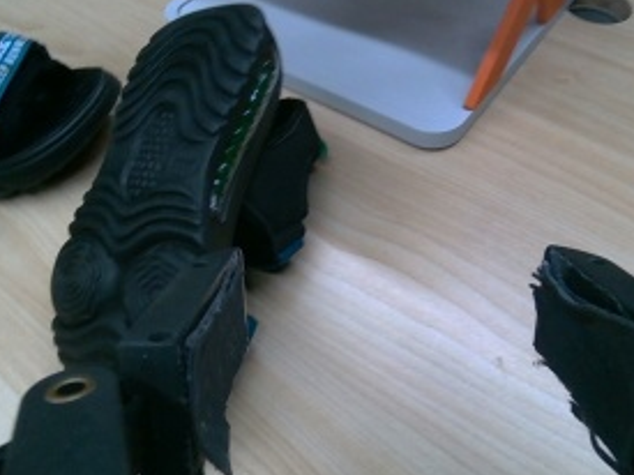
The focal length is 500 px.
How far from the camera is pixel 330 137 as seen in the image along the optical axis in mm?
304

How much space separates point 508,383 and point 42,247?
0.798 feet

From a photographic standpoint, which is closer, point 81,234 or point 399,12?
point 81,234

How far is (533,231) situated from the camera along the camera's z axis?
0.839 feet

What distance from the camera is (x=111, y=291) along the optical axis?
192mm

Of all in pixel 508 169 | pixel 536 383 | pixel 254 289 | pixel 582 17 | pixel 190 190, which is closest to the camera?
pixel 190 190

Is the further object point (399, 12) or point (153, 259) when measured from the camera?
point (399, 12)

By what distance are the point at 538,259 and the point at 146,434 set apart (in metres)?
0.223

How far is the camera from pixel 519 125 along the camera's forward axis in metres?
0.299

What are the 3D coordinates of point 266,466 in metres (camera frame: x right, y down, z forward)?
(-0.020, 0.093, 0.203)

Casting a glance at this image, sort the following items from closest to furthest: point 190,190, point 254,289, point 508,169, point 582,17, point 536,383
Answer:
point 190,190 → point 536,383 → point 254,289 → point 508,169 → point 582,17

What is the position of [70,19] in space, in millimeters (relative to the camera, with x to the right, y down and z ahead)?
(-187, -166, 395)

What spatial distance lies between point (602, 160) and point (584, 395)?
242mm

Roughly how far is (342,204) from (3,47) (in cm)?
19.6

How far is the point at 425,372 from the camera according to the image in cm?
21.9

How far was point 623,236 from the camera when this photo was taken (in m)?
0.249

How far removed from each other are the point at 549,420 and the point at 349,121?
20.0cm

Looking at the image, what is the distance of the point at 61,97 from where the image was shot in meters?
0.297

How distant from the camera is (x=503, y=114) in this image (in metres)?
0.306

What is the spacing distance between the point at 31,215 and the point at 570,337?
11.34 inches

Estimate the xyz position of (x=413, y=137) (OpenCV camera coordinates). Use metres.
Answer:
(0.057, -0.059, 0.292)

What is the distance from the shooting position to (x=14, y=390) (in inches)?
9.07

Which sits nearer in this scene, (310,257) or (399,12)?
(310,257)
